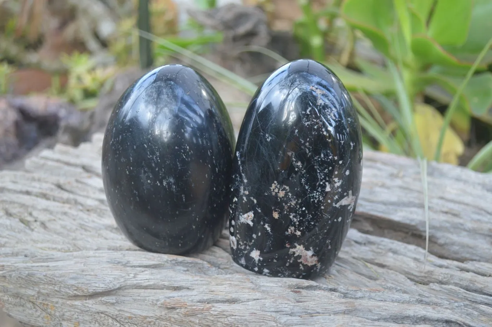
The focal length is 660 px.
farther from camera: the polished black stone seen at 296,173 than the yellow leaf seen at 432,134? No.
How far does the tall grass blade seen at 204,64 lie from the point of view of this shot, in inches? 17.5 inches.
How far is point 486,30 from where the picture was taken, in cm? 42.0 centimetres.
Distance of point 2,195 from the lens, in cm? 36.1 centimetres.
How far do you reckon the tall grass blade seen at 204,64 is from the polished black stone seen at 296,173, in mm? 179 millimetres.
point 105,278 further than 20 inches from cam No.
